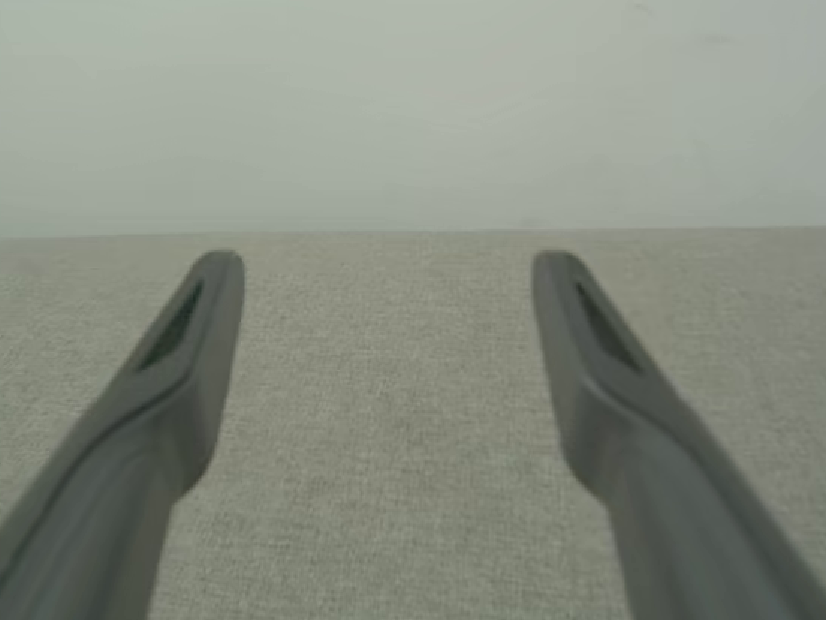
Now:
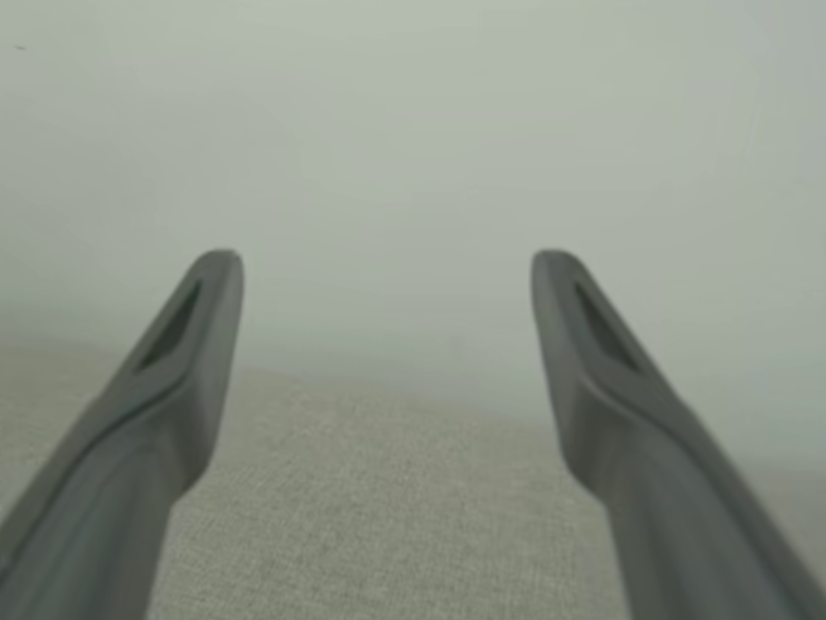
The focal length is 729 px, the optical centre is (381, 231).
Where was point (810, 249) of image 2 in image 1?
[653, 61]
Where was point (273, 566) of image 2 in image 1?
[246, 334]
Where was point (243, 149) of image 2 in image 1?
[167, 53]
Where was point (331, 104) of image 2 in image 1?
out of view
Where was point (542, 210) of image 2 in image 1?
[433, 64]
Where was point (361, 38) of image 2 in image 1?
out of view
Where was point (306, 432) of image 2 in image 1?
[259, 257]
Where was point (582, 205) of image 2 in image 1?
[465, 55]
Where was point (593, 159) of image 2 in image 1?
[468, 13]
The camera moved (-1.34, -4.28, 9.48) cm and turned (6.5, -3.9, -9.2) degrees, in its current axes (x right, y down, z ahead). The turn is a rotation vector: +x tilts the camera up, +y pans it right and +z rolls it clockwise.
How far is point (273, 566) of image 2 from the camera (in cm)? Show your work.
Match in image 1: (246, 334)
Lens distortion: small
With the camera's turn undone = (246, 334) rotated by (-6.5, 3.9, 9.2) degrees = (273, 399)
Disparity in y = 399 - 566 = -167 px
Pixels from centre = 399 - 231 = 168 px
Depth = (focal length · move down - pixels from centre · move ahead) / disparity = (729 · (-4.28) - 168 · 9.48) / (-167) = (-3120.12 - 1592.64) / (-167) = -4712.76 / (-167) = 28.2 cm
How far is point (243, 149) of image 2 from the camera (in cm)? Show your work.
Match in image 1: (167, 53)
Lens distortion: small
With the camera's turn undone = (167, 53) rotated by (-6.5, 3.9, 9.2) degrees = (247, 114)
Disparity in y = 114 - 149 = -35 px
Pixels from centre = 114 - 231 = -117 px
Depth = (focal length · move down - pixels from centre · move ahead) / disparity = (729 · (-4.28) - (-117) · 9.48) / (-35) = (-3120.12 - (-1109.16)) / (-35) = -2010.96 / (-35) = 57.5 cm
